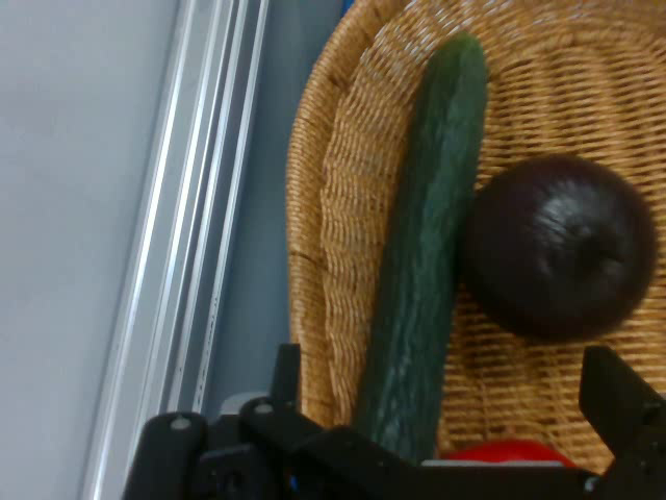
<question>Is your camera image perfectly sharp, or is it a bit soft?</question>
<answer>The image is a bit soft and slightly blurry.</answer>
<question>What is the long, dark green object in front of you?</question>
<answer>It is a cucumber.</answer>
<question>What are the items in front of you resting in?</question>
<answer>A woven wicker basket</answer>
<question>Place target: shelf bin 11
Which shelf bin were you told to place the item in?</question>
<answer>Shelf bin 11</answer>
<question>Compute the norm of the vector from the point at <314, 107> to the cucumber at <427, 250>.</question>
<answer>The distance is about 9.5 centimeters.</answer>
